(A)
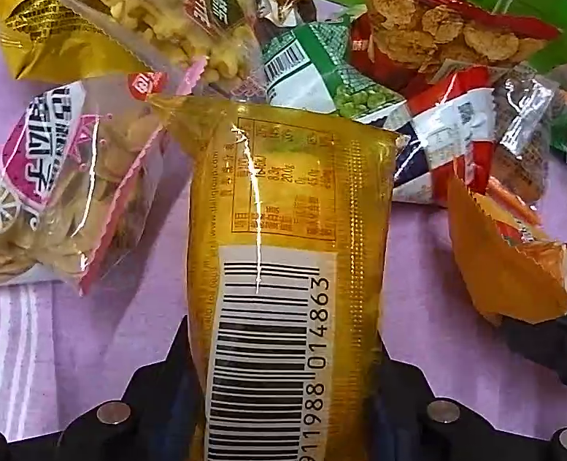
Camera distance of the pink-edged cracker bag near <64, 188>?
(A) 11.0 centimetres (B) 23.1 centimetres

(A)

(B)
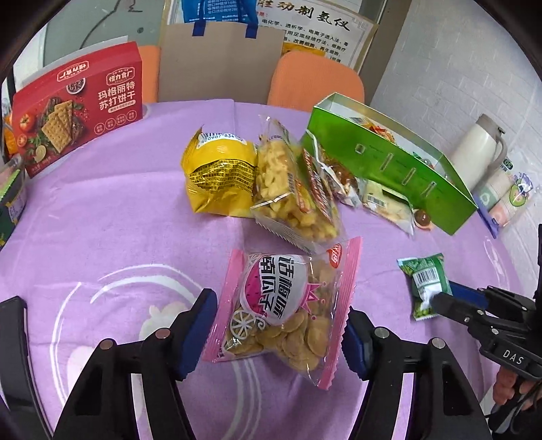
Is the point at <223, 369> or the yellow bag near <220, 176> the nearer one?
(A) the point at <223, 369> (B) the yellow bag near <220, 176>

(A)

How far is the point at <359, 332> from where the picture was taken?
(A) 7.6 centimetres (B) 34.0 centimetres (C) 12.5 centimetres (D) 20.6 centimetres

(A)

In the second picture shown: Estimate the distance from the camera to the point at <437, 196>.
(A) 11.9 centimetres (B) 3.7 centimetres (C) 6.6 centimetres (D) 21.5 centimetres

(D)

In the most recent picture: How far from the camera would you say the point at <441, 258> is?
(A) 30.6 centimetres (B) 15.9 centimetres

(B)

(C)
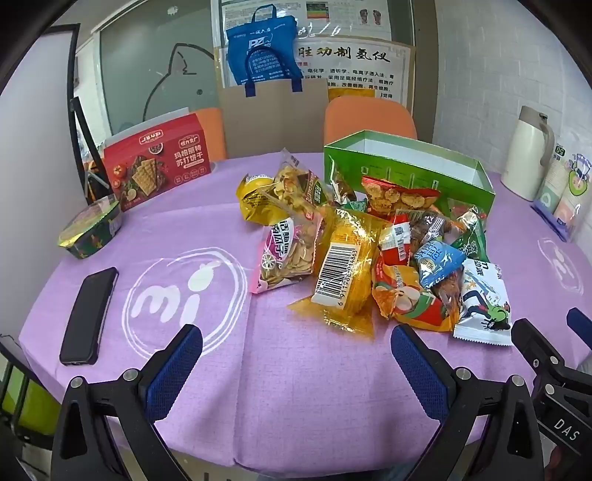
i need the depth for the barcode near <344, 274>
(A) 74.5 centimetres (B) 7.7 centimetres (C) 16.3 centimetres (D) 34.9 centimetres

(C)

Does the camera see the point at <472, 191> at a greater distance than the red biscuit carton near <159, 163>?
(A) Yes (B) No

(B)

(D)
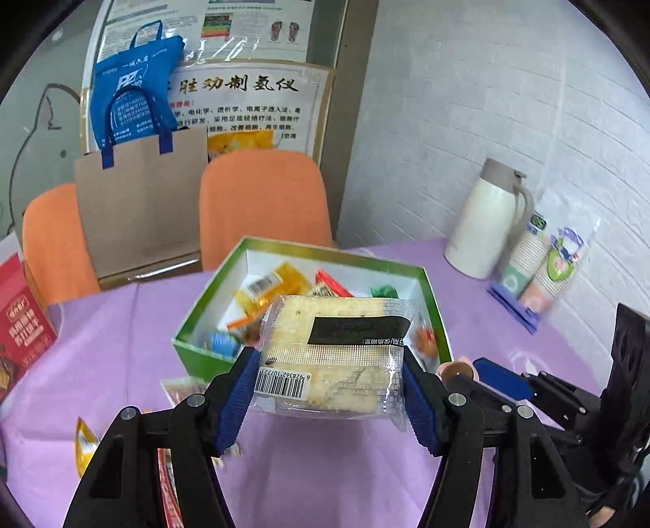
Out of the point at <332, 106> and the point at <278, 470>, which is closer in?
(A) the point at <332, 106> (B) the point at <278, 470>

(B)

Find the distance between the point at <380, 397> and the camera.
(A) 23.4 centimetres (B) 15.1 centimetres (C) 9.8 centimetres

(C)

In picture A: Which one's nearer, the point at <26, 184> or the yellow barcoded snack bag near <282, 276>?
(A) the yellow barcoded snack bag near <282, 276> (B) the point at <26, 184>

(A)

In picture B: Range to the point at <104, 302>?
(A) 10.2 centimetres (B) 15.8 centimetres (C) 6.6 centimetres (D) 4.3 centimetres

(A)

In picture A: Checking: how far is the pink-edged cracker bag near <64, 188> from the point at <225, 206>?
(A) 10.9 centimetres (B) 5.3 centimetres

(B)

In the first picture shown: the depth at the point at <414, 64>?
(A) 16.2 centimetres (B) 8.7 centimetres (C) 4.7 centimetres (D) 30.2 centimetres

(A)

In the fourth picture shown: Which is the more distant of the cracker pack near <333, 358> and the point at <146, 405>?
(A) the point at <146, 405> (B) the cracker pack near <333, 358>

(A)

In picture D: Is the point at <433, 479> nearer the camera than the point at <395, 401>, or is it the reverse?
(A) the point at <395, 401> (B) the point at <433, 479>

(A)

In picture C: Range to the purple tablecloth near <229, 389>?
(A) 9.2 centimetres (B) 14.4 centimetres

(B)

